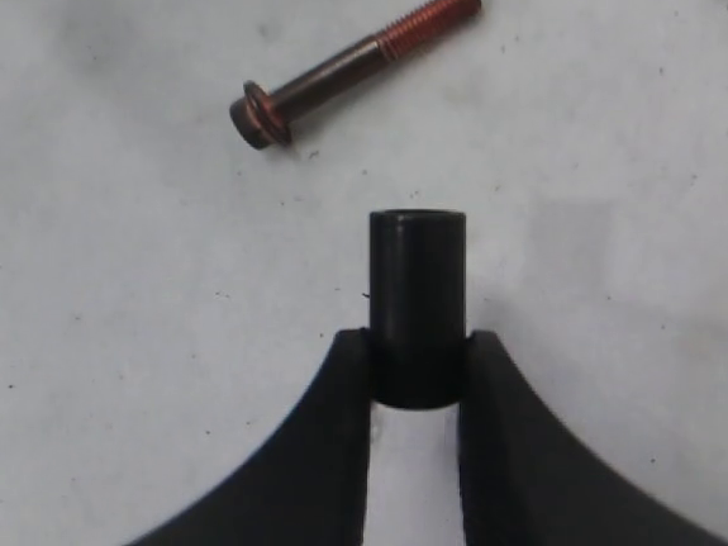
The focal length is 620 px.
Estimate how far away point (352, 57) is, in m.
0.172
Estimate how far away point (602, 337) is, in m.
0.154
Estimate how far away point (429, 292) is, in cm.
11.3
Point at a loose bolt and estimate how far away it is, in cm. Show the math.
Position in the image: (356, 65)
Opposite edges: (236, 127), (478, 14)
Apparent span = sqrt((478 - 236)**2 + (127 - 14)**2) = 267 px
Real span ~ 7.3 cm
Depth = focal length * real span / apparent span = 620 * 7.3 / 267 = 17.0 cm
